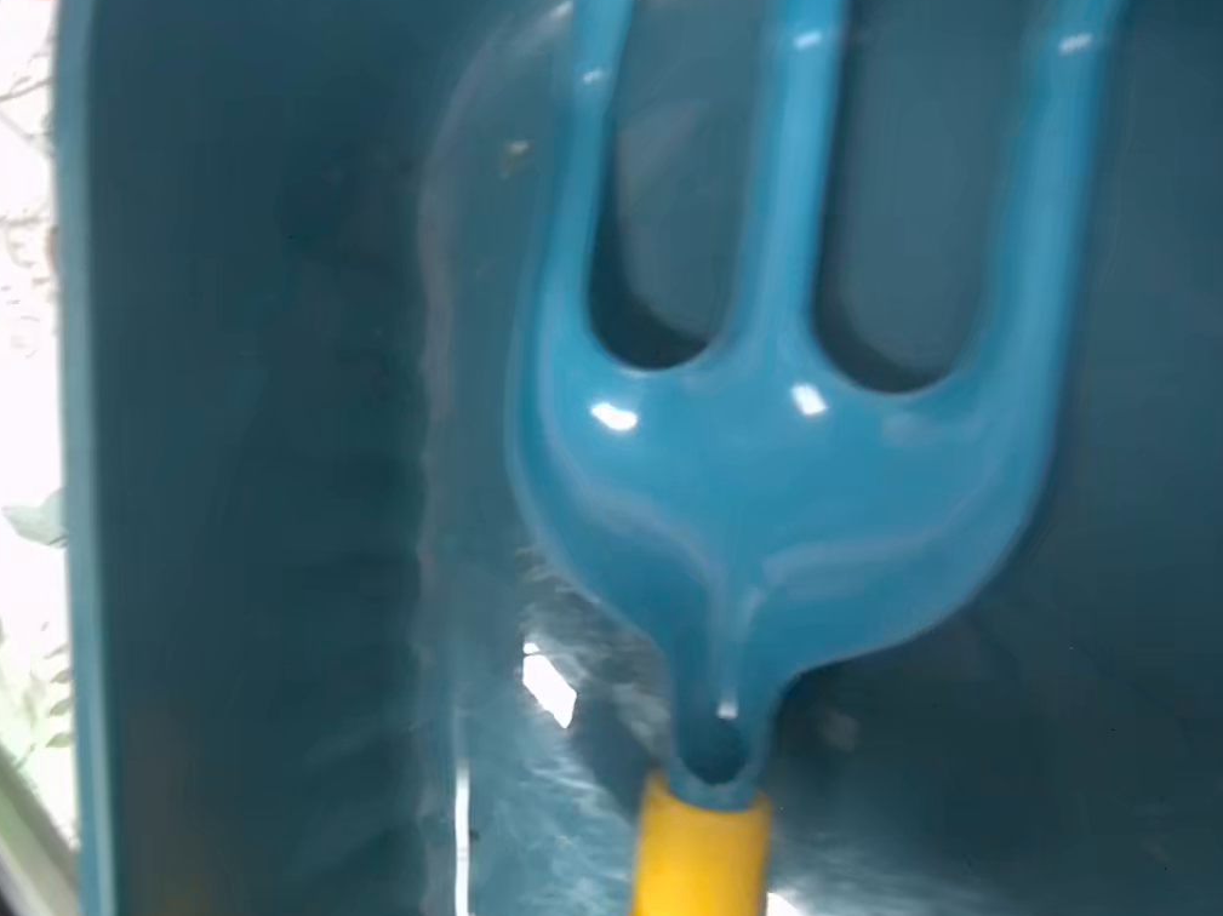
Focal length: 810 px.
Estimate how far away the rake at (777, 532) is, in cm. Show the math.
Actual size ≈ 6.7 cm
Edge pixels: (512, 476), (992, 578)
Size in the image = √((992 − 512)² + (578 − 476)²) = 491 px
Distance from the camera = focal length × actual size / size in the image = 810 × 6.7 / 491 = 11.1 cm
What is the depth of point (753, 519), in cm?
11.3
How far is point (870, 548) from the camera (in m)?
0.109
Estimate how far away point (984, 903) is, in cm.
11.8
